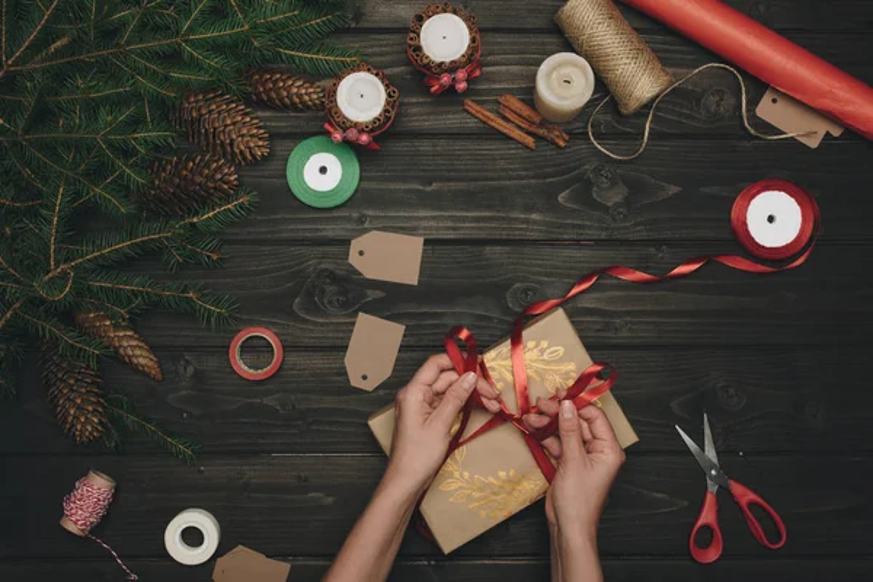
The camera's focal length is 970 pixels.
The depth of the jute twine near <664, 95> is 119.1 cm.
The red bow near <521, 393> and the red satin ribbon near <595, 371> sit about 8.8 cm from each other.
As the crow flies, the scissors near <713, 502> to the jute twine near <664, 95> is 49.9 cm.
